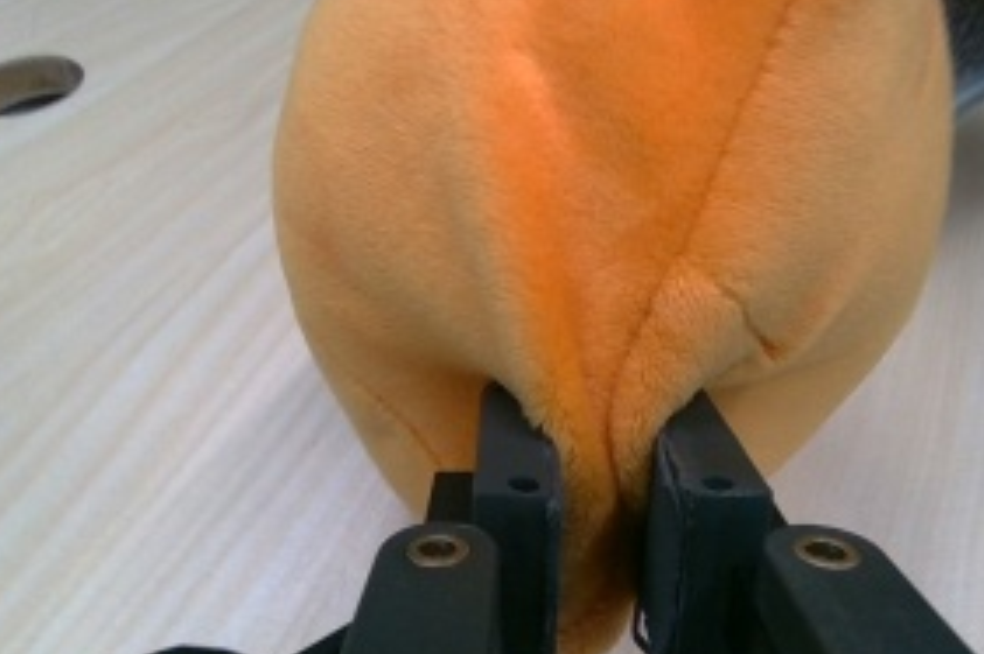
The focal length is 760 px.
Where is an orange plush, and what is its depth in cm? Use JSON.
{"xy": [611, 166], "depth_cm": 8.5}
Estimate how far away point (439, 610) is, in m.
0.063
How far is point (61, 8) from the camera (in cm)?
36.2
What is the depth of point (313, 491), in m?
0.194
